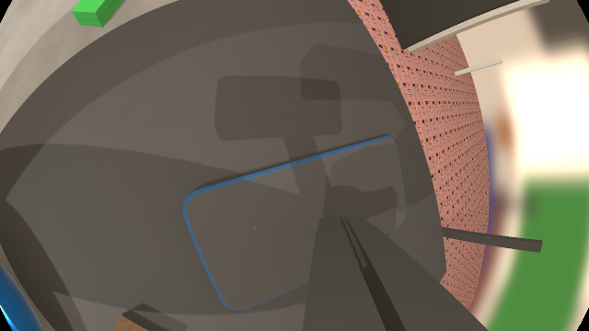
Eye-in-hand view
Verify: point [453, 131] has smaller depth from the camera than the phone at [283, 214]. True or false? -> false
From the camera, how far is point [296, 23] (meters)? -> Around 0.120 meters.
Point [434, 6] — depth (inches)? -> Roughly 38.9 inches from the viewpoint.
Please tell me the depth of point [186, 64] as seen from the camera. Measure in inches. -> About 3.6 inches from the camera.
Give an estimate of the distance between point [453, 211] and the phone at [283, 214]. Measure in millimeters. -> Around 2510 millimeters.
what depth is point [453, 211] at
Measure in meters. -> I'd estimate 1.776 meters.
